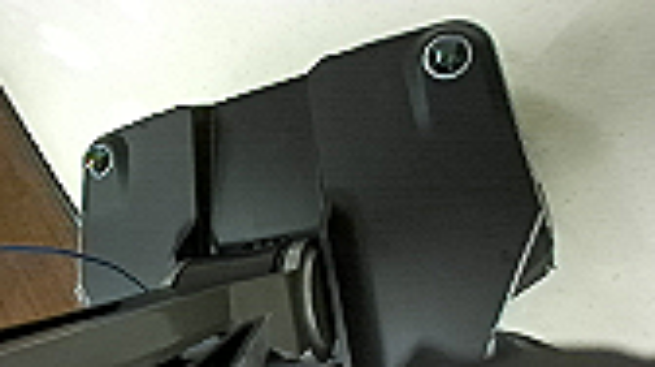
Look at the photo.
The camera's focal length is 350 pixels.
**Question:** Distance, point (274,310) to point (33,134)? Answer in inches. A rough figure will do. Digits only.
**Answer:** 42

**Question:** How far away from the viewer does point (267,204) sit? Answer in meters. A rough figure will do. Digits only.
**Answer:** 0.48

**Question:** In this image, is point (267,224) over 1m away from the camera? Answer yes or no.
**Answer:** no

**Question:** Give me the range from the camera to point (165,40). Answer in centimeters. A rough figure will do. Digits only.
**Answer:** 86

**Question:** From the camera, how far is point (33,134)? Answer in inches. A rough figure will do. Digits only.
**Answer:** 39

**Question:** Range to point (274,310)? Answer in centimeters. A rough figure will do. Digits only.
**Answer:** 30

